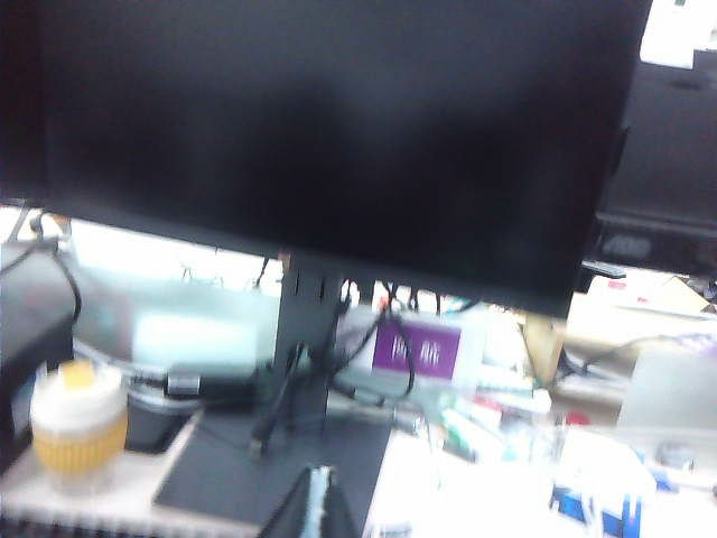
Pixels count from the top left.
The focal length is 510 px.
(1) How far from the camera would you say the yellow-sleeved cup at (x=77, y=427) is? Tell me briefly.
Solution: Depth: 19.4in.
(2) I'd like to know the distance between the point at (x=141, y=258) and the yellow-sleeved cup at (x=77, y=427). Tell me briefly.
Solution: Close to 12.5in.
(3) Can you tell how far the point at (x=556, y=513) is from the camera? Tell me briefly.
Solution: 22.3in.
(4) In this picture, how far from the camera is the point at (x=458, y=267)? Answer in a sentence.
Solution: Its depth is about 18.4in.
